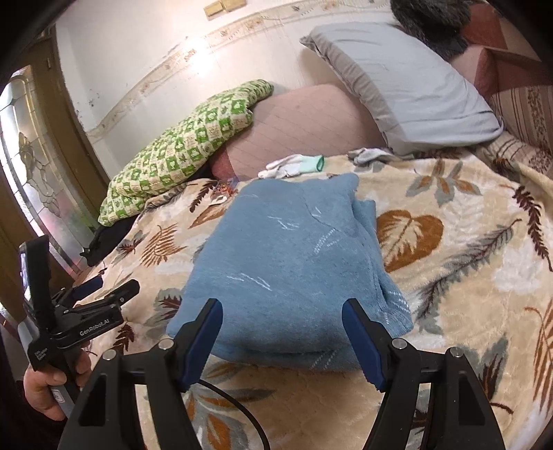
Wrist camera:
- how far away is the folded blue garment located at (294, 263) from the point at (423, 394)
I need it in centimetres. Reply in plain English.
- Straight-line distance, the point at (423, 394) to the folded blue garment located at (294, 263): 19.1 centimeters.
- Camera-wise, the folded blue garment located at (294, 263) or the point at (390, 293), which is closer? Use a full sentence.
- Between the folded blue garment located at (294, 263) and the point at (390, 293), the lens is nearest to the point at (390, 293).
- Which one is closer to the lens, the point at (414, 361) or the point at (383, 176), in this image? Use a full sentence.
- Of the point at (414, 361) and the point at (383, 176), the shallower in depth is the point at (414, 361).
